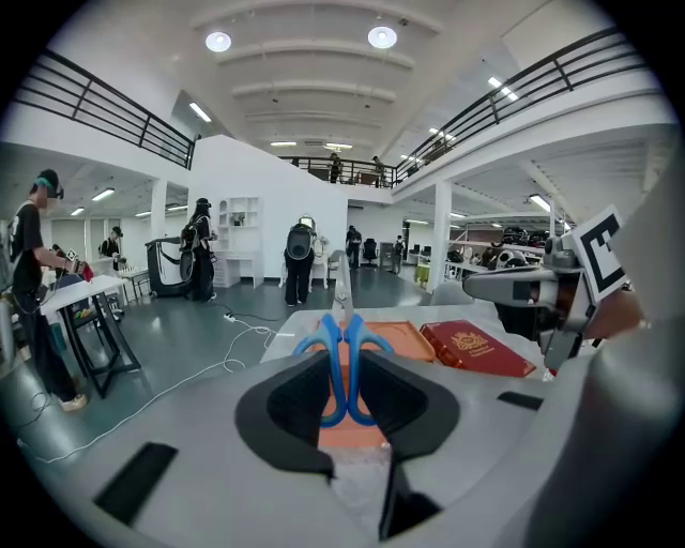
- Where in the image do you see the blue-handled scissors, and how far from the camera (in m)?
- 334,360, 0.1m
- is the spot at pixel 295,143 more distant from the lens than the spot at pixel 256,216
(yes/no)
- yes
